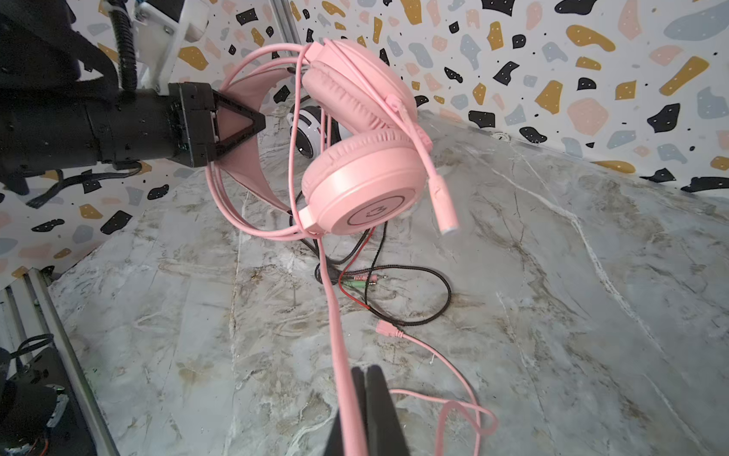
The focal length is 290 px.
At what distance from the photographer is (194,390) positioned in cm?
38.6

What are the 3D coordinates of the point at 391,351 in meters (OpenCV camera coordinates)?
(0.035, 0.146, 0.372)

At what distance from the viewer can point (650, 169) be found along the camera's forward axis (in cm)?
46.1

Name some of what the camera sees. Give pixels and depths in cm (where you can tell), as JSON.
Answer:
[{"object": "pink cable", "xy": [338, 317]}, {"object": "pink headset", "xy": [362, 139], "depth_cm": 19.8}]

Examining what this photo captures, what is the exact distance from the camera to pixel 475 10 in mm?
465

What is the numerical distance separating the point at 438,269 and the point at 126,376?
0.461 metres

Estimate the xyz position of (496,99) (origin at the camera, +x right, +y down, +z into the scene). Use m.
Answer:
(0.253, -0.232, 0.545)

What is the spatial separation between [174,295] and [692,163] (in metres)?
0.819

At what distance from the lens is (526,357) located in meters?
0.344

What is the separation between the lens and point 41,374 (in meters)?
0.427

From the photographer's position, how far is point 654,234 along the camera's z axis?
0.399 meters

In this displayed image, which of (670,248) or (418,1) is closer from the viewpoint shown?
(670,248)

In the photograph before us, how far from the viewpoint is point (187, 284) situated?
1.587 ft

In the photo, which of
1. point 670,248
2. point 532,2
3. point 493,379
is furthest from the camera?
point 532,2

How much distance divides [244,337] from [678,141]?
0.682 meters

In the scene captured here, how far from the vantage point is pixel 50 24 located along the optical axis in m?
0.167

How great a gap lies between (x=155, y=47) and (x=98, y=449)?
0.445m

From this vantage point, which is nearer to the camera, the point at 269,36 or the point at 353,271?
the point at 353,271
